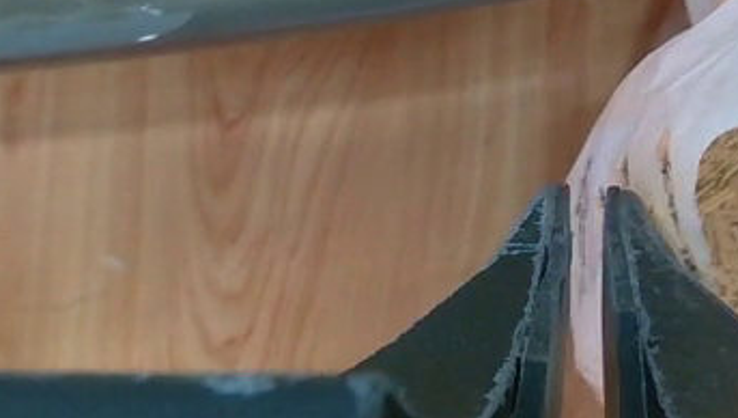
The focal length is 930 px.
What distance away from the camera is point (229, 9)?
0.794ft

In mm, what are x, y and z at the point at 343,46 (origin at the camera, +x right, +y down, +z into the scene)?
(-8, -54, 314)

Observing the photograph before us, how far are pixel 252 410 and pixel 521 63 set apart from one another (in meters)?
0.28

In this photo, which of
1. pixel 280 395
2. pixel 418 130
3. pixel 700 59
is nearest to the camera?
pixel 280 395

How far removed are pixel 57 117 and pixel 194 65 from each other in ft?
0.15

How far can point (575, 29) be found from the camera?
0.30 meters

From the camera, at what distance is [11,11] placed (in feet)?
0.81

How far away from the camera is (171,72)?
12.69 inches

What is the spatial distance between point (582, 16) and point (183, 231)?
0.15 metres

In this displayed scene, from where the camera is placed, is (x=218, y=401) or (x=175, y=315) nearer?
(x=218, y=401)

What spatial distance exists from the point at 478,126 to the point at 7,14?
0.14 meters

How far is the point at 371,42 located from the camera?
31.2cm

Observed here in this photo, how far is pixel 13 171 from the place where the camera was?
332 millimetres

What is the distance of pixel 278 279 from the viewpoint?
0.32 meters

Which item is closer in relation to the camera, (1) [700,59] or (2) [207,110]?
(1) [700,59]

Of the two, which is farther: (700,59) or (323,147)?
(323,147)

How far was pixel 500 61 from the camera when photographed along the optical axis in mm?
306

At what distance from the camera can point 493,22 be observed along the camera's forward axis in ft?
1.00

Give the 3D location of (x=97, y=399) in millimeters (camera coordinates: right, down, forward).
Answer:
(-9, 7, 38)

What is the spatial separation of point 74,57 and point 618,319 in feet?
0.64

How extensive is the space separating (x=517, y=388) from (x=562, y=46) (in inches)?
9.38

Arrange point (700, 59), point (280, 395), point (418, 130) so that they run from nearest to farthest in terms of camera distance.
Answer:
point (280, 395) < point (700, 59) < point (418, 130)

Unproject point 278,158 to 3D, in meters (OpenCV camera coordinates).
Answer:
(-0.028, -0.017, 0.319)
